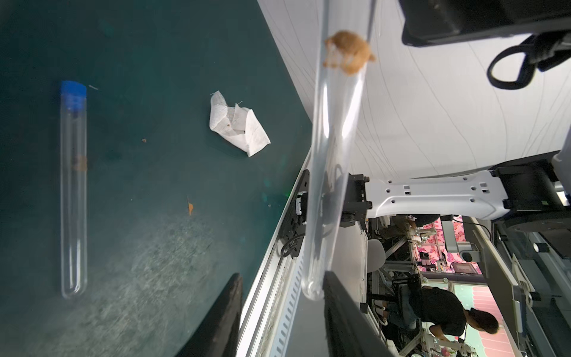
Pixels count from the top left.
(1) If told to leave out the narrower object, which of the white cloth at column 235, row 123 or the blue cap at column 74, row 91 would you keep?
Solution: the white cloth
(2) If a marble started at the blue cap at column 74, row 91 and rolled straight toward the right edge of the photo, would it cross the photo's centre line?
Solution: yes
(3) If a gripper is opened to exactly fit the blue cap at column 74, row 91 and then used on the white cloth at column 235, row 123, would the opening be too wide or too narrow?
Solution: too narrow
